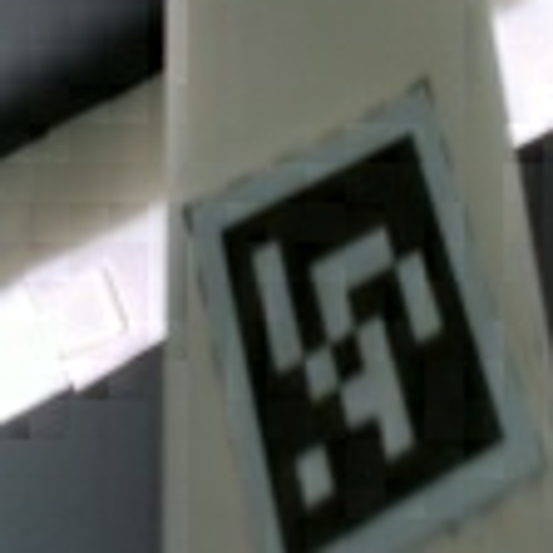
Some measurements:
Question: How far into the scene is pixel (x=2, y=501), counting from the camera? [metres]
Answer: 0.241

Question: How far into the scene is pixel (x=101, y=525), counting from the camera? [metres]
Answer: 0.249

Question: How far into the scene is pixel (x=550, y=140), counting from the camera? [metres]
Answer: 0.203

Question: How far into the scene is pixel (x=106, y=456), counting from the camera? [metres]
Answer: 0.237

